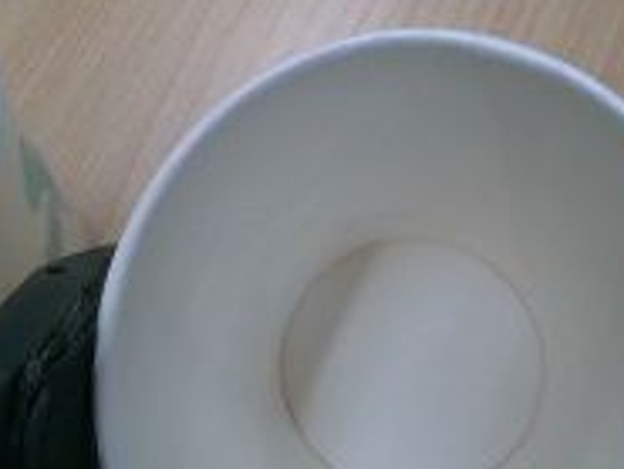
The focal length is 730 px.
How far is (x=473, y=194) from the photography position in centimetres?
11.5

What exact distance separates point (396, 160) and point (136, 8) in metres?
0.12

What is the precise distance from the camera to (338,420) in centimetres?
13.5

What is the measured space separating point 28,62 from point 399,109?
12.9cm

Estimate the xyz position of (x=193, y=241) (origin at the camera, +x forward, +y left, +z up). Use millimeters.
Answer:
(93, 15, -1)

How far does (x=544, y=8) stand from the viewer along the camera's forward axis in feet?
0.64

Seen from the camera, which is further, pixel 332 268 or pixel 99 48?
pixel 99 48

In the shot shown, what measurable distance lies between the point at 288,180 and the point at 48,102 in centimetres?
10.9

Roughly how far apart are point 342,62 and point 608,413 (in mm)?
58

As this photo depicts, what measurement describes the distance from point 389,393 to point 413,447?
11mm

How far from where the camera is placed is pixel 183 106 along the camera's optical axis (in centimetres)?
18.7

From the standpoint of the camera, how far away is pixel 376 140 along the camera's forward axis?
0.10 m

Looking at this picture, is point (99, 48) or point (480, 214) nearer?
point (480, 214)

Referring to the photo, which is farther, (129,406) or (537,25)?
(537,25)

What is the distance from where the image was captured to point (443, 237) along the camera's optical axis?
0.13 metres

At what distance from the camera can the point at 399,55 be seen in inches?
3.49

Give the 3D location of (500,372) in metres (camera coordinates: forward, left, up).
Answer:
(0.130, -0.034, -0.025)

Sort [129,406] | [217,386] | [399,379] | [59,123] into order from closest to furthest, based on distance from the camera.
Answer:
1. [129,406]
2. [217,386]
3. [399,379]
4. [59,123]

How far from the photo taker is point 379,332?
0.14 m

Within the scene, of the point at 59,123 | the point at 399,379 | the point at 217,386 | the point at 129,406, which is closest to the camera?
the point at 129,406

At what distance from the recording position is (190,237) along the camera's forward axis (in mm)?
92

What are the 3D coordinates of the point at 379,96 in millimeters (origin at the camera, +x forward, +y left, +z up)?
(94, -9, 17)

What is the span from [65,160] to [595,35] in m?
0.14
